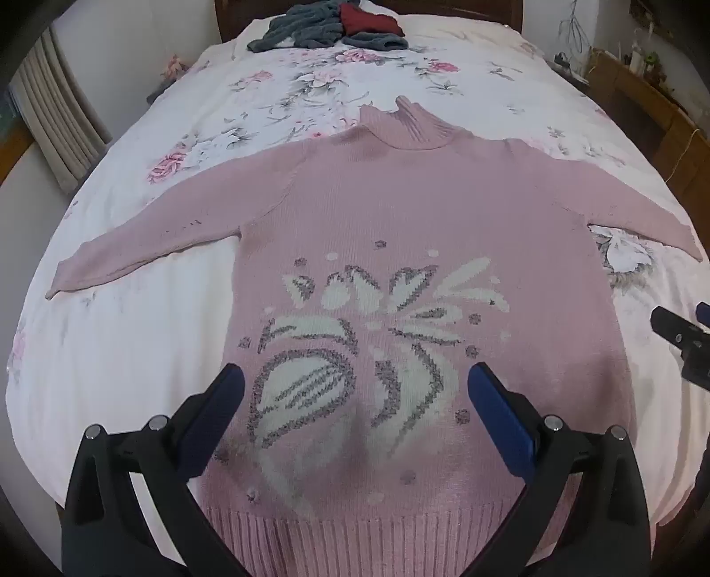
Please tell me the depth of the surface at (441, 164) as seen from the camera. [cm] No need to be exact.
Maybe 34 cm.

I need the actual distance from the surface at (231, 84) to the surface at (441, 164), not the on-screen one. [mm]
It's about 673 mm.

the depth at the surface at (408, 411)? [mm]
The surface at (408, 411) sits about 191 mm away.

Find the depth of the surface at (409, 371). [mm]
206 mm.

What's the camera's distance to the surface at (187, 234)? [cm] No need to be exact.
Roughly 29 cm.

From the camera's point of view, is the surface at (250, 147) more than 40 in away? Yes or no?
No

